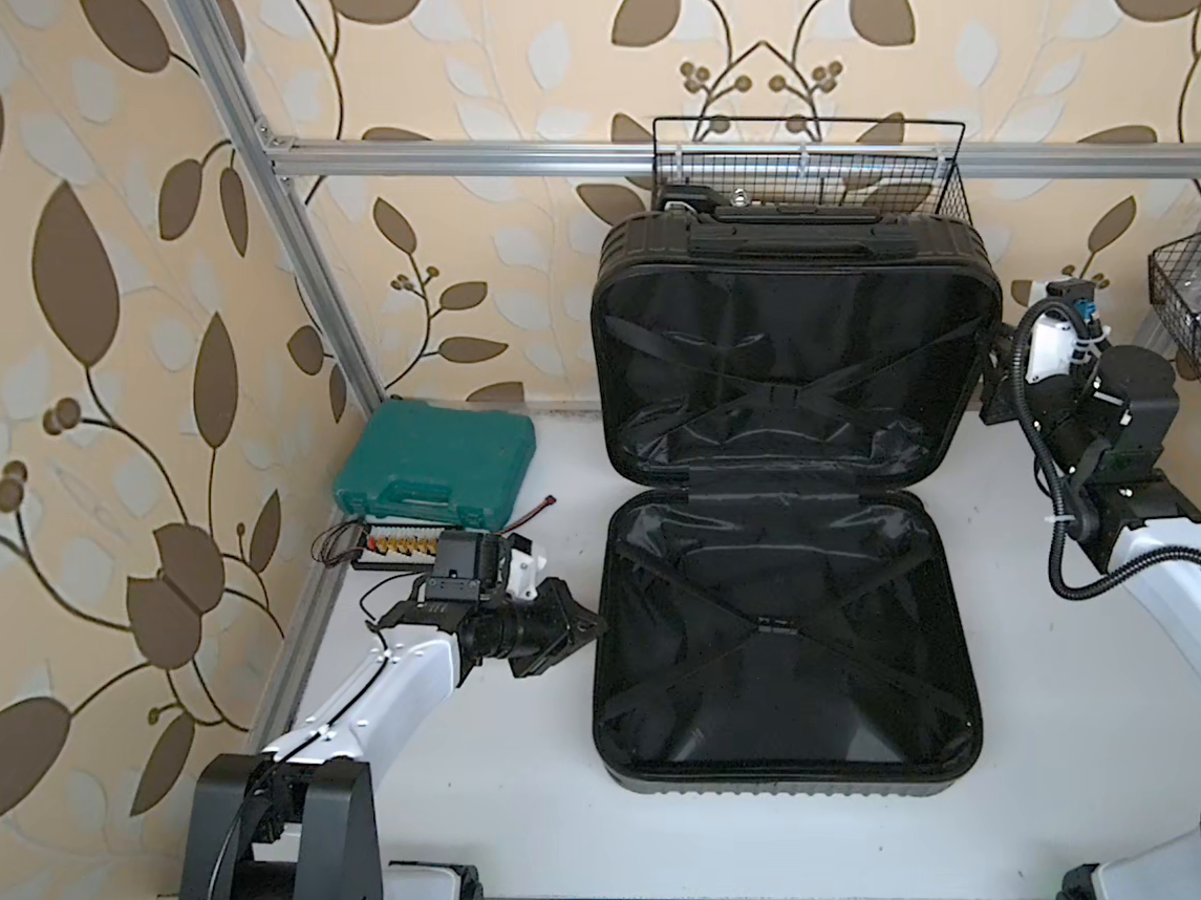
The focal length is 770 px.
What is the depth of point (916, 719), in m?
0.90
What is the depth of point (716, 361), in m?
0.93
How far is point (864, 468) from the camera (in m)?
1.03
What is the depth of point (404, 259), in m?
1.08
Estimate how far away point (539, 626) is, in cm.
77.8
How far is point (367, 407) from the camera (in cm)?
125.2
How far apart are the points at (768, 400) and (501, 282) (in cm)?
45.0
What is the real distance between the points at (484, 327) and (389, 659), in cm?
69.4
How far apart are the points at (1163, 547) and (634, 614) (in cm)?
60.7
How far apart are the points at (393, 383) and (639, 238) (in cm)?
67.3
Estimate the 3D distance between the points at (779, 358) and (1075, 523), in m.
0.44
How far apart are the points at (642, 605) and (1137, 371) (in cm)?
62.1
